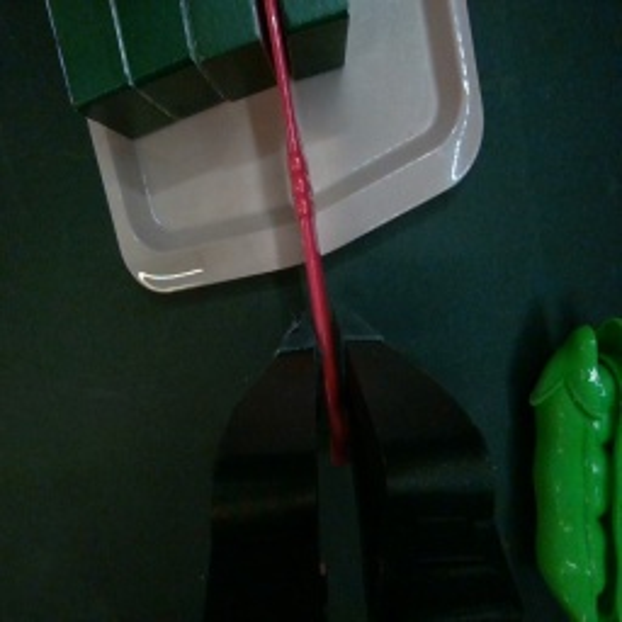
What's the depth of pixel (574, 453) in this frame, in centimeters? approx. 14.9 centimeters
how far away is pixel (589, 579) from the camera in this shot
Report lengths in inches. approx. 5.8 inches
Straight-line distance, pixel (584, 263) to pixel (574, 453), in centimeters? approx. 6.6 centimeters
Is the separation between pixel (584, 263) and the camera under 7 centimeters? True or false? false
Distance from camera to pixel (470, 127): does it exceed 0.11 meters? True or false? true
